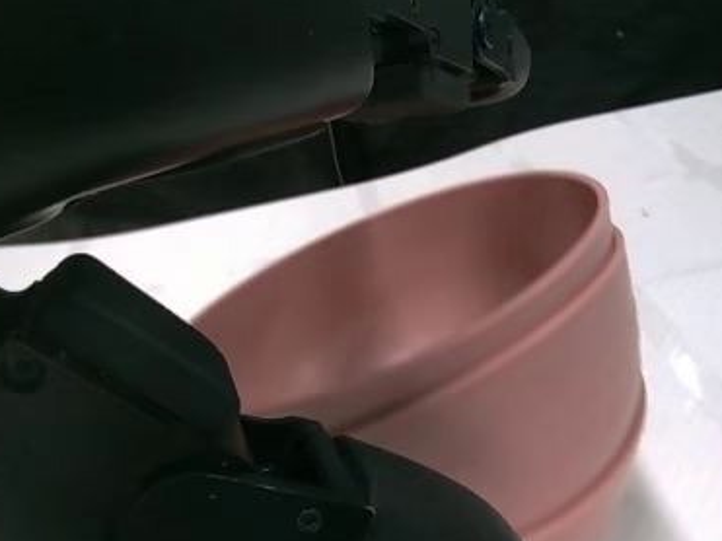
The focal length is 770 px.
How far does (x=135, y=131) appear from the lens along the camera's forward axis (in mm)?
71

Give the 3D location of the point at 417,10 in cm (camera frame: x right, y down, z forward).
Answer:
(0.8, -3.9, 11.6)

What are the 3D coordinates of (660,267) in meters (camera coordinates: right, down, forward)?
(0.136, -0.001, 0.345)

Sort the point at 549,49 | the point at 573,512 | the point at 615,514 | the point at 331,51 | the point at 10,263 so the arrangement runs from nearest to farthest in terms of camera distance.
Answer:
the point at 331,51, the point at 573,512, the point at 615,514, the point at 10,263, the point at 549,49

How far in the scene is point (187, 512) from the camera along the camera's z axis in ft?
0.293

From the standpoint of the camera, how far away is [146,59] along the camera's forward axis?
6.9cm

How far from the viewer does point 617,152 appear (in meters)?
0.472

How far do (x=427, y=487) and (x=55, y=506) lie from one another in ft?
0.158

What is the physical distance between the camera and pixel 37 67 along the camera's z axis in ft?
0.207

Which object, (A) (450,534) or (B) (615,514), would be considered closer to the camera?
(A) (450,534)

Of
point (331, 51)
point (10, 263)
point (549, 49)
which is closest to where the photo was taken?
point (331, 51)

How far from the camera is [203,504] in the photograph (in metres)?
0.090

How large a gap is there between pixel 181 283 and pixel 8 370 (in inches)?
13.54

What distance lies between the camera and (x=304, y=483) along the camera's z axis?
9.8 cm

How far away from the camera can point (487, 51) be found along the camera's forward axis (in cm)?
13.4

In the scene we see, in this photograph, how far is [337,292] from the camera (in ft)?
0.794

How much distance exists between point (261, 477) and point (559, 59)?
0.736m

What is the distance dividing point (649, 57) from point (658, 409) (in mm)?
591

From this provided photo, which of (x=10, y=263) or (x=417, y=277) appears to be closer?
(x=417, y=277)

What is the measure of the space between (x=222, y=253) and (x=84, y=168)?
1.247ft

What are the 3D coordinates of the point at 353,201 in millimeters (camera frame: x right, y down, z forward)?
(-5, -43, 484)

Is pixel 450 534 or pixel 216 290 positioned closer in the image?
pixel 450 534

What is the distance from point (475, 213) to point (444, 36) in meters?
0.116
